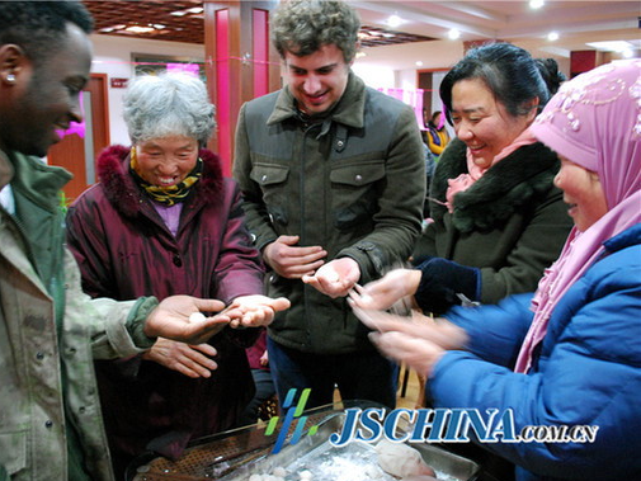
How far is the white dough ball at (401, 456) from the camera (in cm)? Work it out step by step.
Edge pixels: (377, 460), (434, 472)
Physical size ≈ 15.5 cm
Apparent size = √((434 − 377)² + (472 − 460)²) = 58 px
Focal length ≈ 550 px
Depth = focal length × physical size ÷ apparent size = 550 × 15.5 ÷ 58 = 147.0 cm
